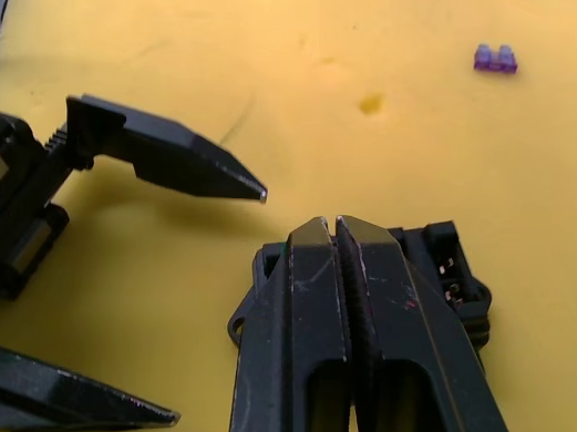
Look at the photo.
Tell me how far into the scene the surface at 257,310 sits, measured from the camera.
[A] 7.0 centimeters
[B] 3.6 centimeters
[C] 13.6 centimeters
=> A
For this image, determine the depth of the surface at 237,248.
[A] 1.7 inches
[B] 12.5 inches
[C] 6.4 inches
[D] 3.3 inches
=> C
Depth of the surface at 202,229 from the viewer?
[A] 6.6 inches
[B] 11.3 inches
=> A
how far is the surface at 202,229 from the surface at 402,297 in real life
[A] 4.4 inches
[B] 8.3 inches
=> A
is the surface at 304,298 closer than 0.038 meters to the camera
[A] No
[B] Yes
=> A
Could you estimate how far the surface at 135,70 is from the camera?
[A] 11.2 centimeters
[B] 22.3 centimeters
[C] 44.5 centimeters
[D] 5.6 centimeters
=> B
